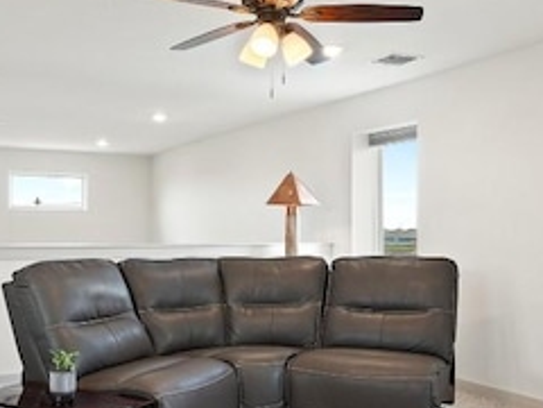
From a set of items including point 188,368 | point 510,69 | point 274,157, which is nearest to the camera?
point 188,368

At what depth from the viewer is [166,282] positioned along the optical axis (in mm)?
4371

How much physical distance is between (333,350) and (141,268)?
126 cm

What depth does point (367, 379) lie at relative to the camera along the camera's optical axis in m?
3.80

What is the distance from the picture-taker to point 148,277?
4.32 meters

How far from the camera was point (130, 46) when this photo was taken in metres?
4.79

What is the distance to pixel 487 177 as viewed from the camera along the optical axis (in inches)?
207

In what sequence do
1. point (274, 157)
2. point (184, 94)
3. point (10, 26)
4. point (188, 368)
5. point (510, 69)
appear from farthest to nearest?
point (274, 157) → point (184, 94) → point (510, 69) → point (10, 26) → point (188, 368)

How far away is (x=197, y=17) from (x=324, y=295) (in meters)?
1.91

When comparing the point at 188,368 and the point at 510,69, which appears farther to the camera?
the point at 510,69

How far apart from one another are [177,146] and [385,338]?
19.4 ft

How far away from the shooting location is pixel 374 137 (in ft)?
21.3

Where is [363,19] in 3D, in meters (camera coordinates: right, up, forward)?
(0.38, 0.77, 3.10)

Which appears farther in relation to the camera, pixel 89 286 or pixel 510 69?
pixel 510 69

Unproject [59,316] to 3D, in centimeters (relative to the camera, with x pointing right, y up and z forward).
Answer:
(-108, -57, 358)

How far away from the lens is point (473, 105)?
211 inches

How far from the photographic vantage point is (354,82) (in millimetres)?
5939

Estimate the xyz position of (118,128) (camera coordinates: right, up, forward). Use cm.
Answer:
(-177, 86, 819)

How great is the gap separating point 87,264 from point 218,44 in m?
1.73

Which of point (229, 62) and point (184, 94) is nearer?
point (229, 62)

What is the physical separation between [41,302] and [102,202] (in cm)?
708

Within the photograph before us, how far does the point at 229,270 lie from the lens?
15.6ft

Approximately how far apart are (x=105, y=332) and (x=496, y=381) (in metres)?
2.85
